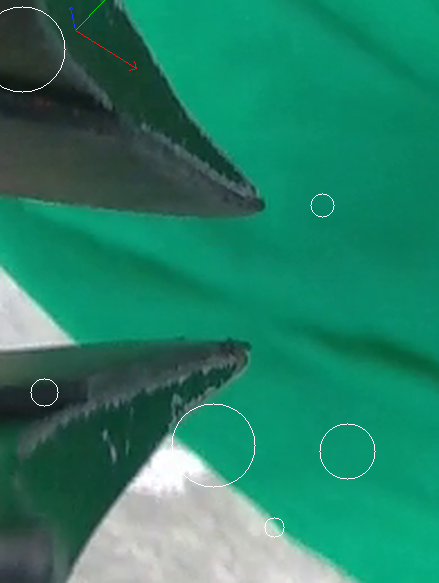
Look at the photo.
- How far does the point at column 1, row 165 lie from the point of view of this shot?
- 10.5 centimeters
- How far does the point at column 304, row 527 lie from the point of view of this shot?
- 25.6 centimeters
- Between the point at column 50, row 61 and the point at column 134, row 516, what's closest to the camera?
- The point at column 50, row 61
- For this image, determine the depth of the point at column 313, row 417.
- 24.8 centimeters
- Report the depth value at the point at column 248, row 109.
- 23.9 centimeters
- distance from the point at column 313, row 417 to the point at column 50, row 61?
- 19.0 centimeters
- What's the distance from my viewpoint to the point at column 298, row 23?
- 23.0 centimeters
